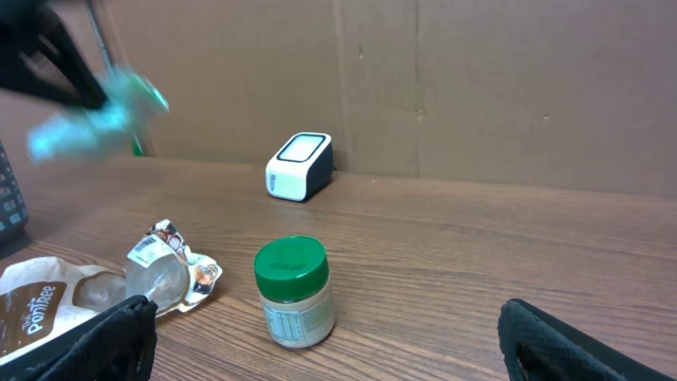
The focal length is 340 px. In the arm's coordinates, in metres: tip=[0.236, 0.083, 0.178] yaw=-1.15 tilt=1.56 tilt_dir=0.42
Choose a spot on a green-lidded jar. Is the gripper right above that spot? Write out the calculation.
Green-lidded jar: at (290, 260)
Going straight down, the gripper lands: below the picture
Error right in the picture ≈ -0.052 m
Error up in the picture ≈ 0.179 m
Picture right, in the arm's axes = (cos(yaw), sin(yaw)) = (cos(-1.15), sin(-1.15)) = (0.408, -0.913)
Picture up, in the arm's axes = (-sin(yaw), cos(yaw)) = (0.913, 0.408)
Move = error right × picture right + error up × picture up = -0.052 × (0.408, -0.913) + 0.179 × (0.913, 0.408) = (0.142, 0.121) m
Target = tip + move = (0.236, 0.083) + (0.142, 0.121) = (0.378, 0.204) m
Length of the move = √(0.142² + 0.121²) = 0.187 m
Lined up (within 0.02 m)? 0.187 ≥ 0.02, so no
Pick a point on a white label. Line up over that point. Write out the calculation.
White label: at (151, 249)
Going straight down, the gripper lands: below the picture
Error right in the picture ≈ -0.236 m
Error up in the picture ≈ 0.268 m
Picture right, in the arm's axes = (cos(yaw), sin(yaw)) = (cos(-1.15), sin(-1.15)) = (0.408, -0.913)
Picture up, in the arm's axes = (-sin(yaw), cos(yaw)) = (0.913, 0.408)
Move = error right × picture right + error up × picture up = -0.236 × (0.408, -0.913) + 0.268 × (0.913, 0.408) = (0.148, 0.325) m
Target = tip + move = (0.236, 0.083) + (0.148, 0.325) = (0.384, 0.408) m
Length of the move = √(0.148² + 0.325²) = 0.357 m
Lined up before the move (within 0.02 m)? 0.357 ≥ 0.02, so no
